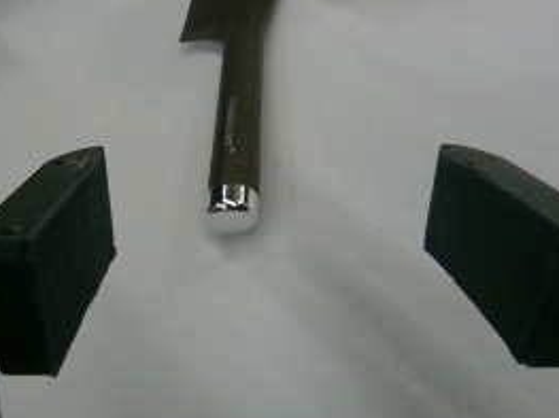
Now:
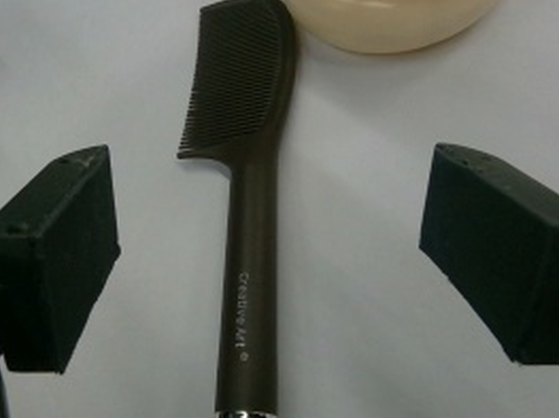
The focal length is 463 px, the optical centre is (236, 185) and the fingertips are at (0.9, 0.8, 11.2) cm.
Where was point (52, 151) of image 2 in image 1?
[69, 55]
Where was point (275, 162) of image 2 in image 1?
[261, 36]
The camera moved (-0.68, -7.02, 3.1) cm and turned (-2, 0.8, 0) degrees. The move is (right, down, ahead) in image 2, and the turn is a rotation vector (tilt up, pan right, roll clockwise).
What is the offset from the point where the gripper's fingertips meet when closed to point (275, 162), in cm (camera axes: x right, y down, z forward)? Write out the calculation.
In image 1: (261, 36)
Lens distortion: small
Corrected for the turn = (261, 36) rotated by (2, -0.8, 0) degrees = (255, 18)
Shift in y = 18 - 162 = -144 px
Pixels from centre = 18 - 185 = -167 px
Depth = (focal length * move down - pixels from centre * move ahead) / shift = (463 * (-7.02) - (-167) * 3.1) / (-144) = (-3250.26 - (-517.7)) / (-144) = -2732.56 / (-144) = 19.0 cm
Right of the camera = (x - centre x) * depth / focal length = (275 - 236) * 19.0 / 463 = 1.6 cm
Down from the camera = (y - centre y) * depth / focal length = (162 - 185) * 19.0 / 463 = -0.9 cm
Offset = (right, down, depth) - fingertips = (1.6, -0.9, 19.0) - (0.9, 0.8, 11.2) = (0.7, -1.7, 7.8) cm
Would the fingertips close on that exact spot? no
